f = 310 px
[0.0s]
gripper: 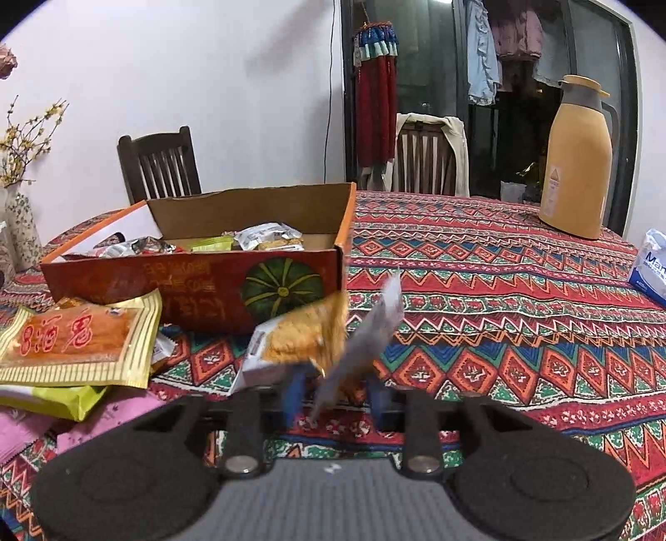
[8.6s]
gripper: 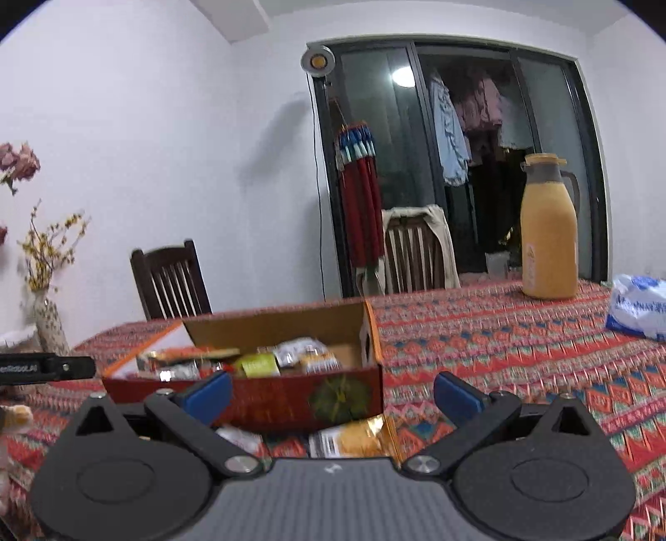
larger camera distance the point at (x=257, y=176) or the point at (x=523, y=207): the point at (x=257, y=176)
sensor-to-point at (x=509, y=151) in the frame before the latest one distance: 2783 millimeters
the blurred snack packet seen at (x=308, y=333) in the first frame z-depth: 154 millimeters
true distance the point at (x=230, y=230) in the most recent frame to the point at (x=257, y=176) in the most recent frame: 453 millimeters
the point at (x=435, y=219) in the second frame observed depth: 1618 millimeters
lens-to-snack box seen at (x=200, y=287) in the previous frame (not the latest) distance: 206 millimeters
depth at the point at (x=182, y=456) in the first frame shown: 54 millimeters
